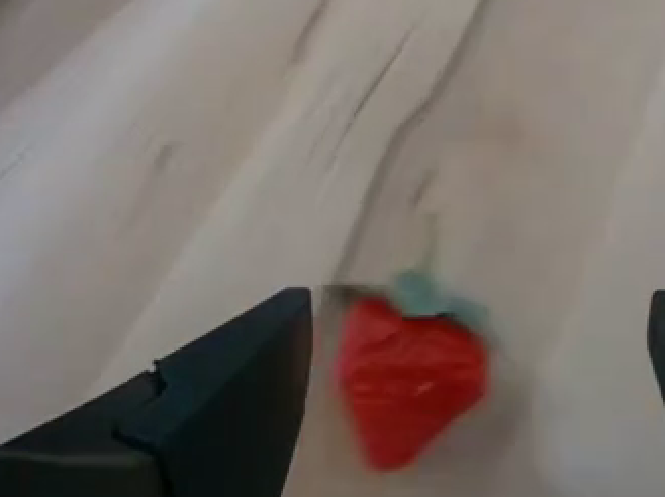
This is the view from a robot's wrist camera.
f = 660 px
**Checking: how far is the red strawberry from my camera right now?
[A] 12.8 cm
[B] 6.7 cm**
A

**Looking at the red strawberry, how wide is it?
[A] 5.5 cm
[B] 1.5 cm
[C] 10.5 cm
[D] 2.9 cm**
D

